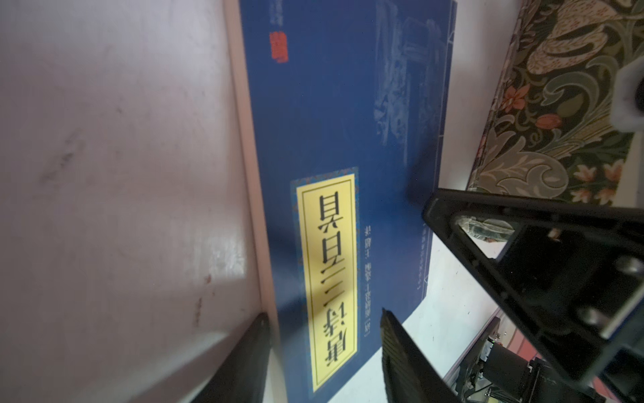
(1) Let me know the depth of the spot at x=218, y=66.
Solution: About 65 millimetres.
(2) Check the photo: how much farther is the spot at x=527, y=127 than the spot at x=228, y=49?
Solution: About 135 millimetres.
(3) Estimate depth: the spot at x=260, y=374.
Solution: About 82 millimetres.
